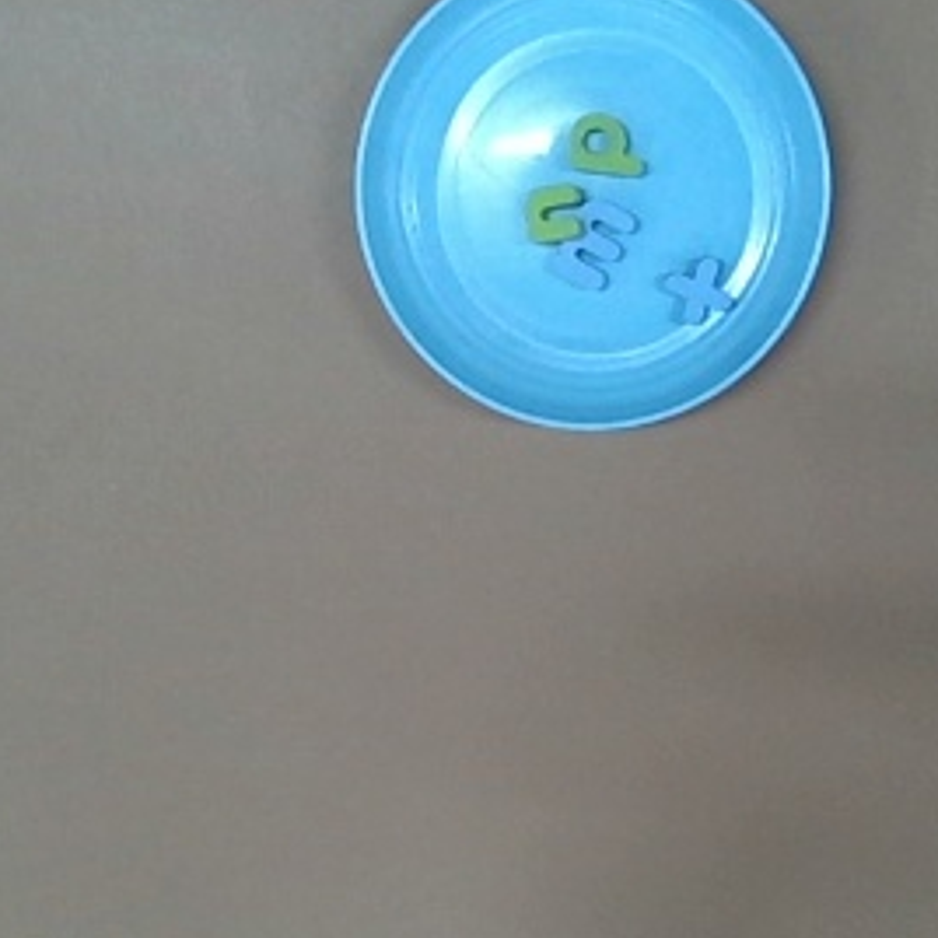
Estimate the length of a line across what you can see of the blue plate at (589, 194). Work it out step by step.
Real span ~ 19.8 cm
Edges: (358, 187), (827, 187)
Span in pixels = 827 - 358 = 469 px
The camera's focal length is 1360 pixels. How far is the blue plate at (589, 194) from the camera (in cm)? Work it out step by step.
Depth = focal length * real span / span in pixels = 1360 * 19.8 / 469 = 57.4 cm
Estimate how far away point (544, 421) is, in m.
0.59
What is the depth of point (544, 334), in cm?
60.2
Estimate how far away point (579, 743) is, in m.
0.65
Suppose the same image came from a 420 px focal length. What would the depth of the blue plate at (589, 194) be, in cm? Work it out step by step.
Depth = focal length * real span / span in pixels = 420 * 19.8 / 469 = 17.7 cm
